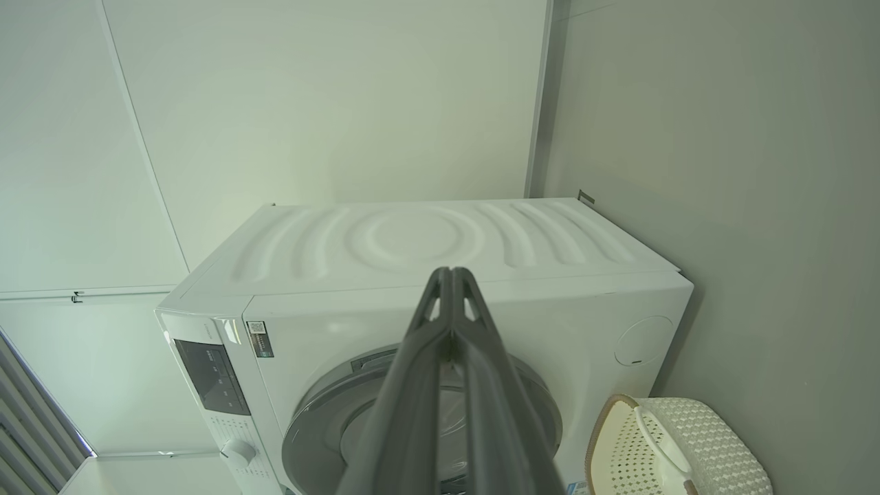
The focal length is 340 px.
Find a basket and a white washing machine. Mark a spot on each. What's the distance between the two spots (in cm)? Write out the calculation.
Basket: at (664, 451), depth ~ 47.7 cm
White washing machine: at (285, 317), depth ~ 45.6 cm
Gap in the image plane ~ 57.2 cm
Depth gap = 47.7 - 45.6 = 2.1 cm
Straight-line distance = sqrt(gap in the image plane**2 + depth gap**2) = sqrt(57.2**2 + 2.1**2) = 57.2 cm
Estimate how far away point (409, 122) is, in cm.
100.3
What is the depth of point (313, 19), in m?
0.855
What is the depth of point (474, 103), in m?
1.004
